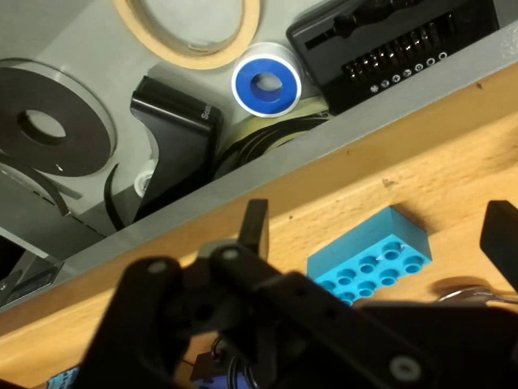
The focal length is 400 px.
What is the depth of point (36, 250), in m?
0.453
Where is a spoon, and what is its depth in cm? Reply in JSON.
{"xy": [468, 294], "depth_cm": 29.7}
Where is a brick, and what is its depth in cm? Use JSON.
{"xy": [369, 248], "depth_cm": 22.8}
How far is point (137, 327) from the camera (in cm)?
8.5
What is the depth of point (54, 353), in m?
0.400
